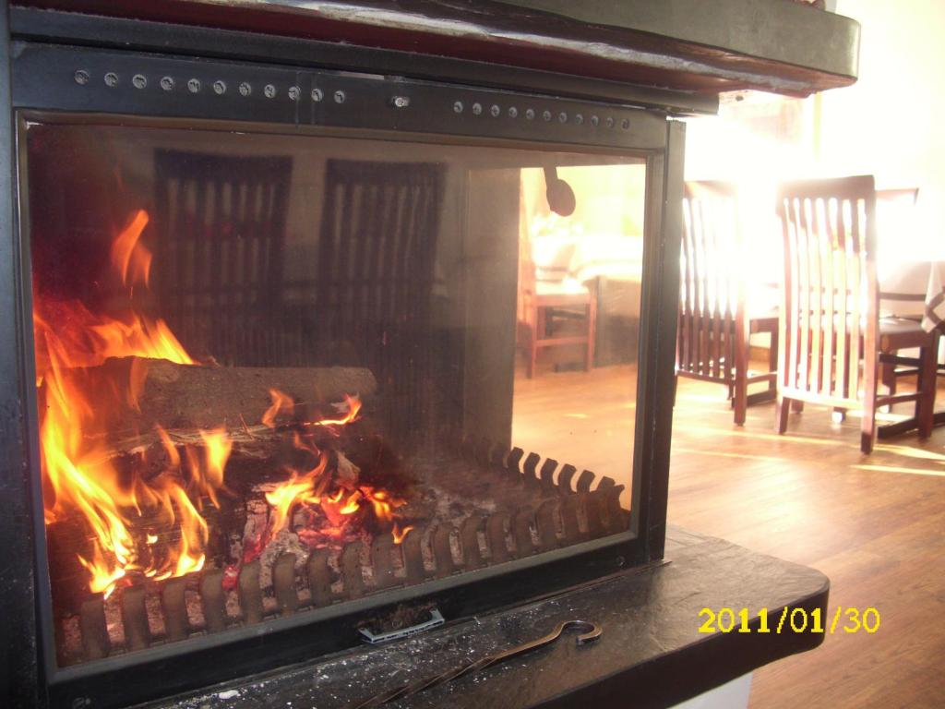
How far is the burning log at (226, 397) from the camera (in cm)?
111.0
